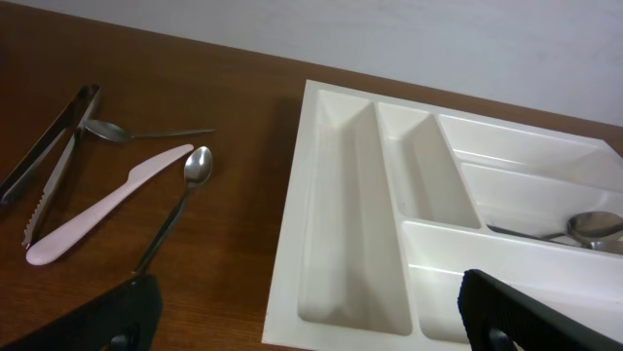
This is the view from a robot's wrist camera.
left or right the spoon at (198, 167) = left
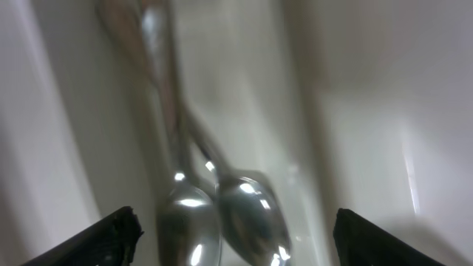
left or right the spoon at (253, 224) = right
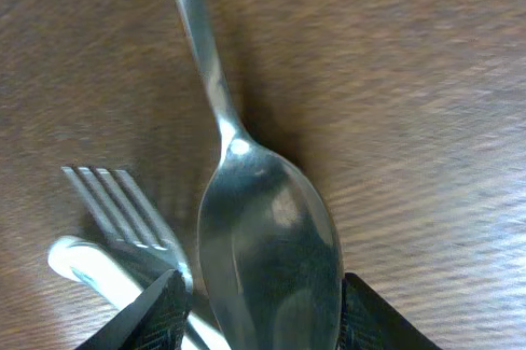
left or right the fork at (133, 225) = left
